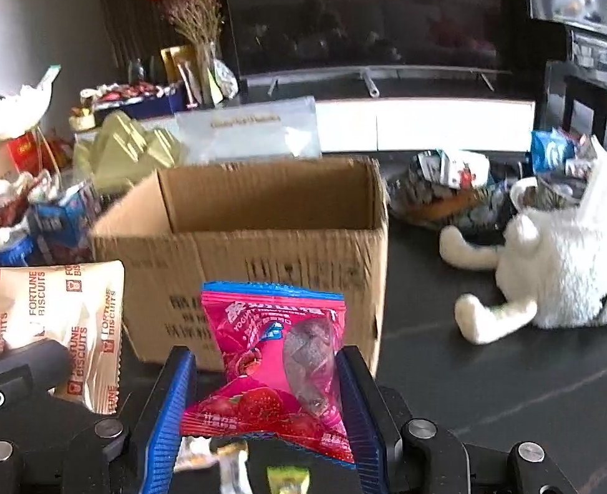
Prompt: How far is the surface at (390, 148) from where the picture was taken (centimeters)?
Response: 142.2 centimeters

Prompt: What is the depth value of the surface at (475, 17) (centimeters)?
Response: 133.4 centimeters

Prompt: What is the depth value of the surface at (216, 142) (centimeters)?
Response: 52.6 centimeters

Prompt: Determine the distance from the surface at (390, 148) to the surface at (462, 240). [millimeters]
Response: 1057 millimeters

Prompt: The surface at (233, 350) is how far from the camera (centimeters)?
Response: 12.1 centimeters

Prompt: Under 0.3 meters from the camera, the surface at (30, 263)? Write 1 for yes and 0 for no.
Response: 0

